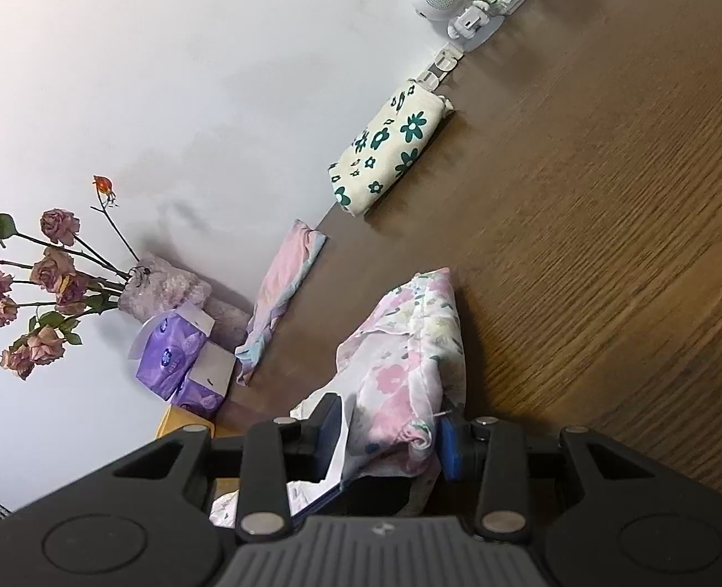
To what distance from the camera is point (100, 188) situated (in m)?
0.545

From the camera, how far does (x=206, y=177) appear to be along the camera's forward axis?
2.212 feet

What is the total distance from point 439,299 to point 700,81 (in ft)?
0.577

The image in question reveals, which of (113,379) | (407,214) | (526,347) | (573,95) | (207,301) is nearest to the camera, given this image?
(526,347)

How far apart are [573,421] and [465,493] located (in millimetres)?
47

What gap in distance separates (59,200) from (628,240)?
3.037ft

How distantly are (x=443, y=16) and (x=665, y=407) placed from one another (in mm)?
587

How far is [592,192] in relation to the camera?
0.561 ft

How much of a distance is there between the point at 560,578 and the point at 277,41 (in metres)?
0.693

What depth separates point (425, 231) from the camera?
0.311 meters

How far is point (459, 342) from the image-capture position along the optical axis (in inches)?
6.14

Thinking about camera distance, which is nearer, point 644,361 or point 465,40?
point 644,361

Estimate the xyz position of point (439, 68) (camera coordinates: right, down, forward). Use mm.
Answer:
(111, -335, 540)

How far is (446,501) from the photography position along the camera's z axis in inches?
5.45

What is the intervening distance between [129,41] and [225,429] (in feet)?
2.142

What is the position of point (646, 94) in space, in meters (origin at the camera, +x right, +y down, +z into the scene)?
(0.150, -0.108, 0.162)

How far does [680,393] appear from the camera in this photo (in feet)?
0.305

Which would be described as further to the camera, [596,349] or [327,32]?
[327,32]

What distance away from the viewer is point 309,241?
0.596m

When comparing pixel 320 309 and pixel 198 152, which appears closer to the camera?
pixel 320 309

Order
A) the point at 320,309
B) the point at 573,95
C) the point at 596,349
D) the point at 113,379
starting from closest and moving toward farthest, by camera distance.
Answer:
the point at 596,349 → the point at 573,95 → the point at 320,309 → the point at 113,379

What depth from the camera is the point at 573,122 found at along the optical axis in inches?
8.38

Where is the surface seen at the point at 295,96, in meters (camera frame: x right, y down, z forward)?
(-0.109, -0.316, 0.606)
